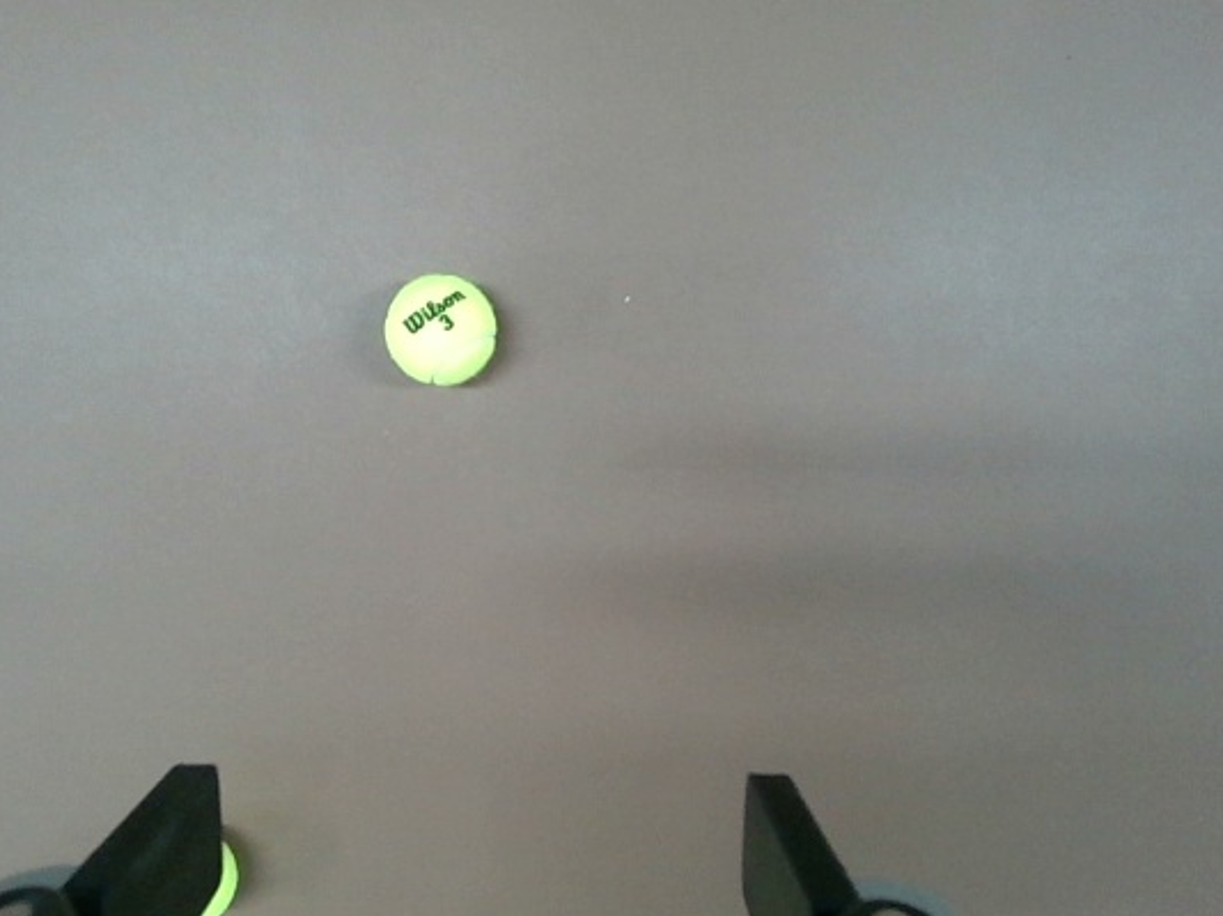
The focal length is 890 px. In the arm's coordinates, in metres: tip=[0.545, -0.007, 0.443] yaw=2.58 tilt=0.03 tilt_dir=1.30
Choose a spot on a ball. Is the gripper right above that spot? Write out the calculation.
Ball: at (443, 317)
Going straight down, the gripper lands at: (519, 502)
Offset right in the picture ≈ -0.040 m
Offset up in the picture ≈ 0.120 m
Picture right, in the arm's axes = (cos(yaw), sin(yaw)) = (cos(2.58), sin(2.58)) = (-0.846, 0.533)
Picture up, in the arm's axes = (-sin(yaw), cos(yaw)) = (-0.533, -0.846)
Move = offset right × picture right + offset up × picture up = -0.040 × (-0.846, 0.533) + 0.120 × (-0.533, -0.846) = (-0.030, -0.123) m
New position = tip + move = (0.545, -0.007) + (-0.030, -0.123) = (0.515, -0.130) m
Length of the move = √((-0.030)² + (-0.123)²) = 0.127 m
Lined up (within 0.02 m)? 0.127 ≥ 0.02, so no
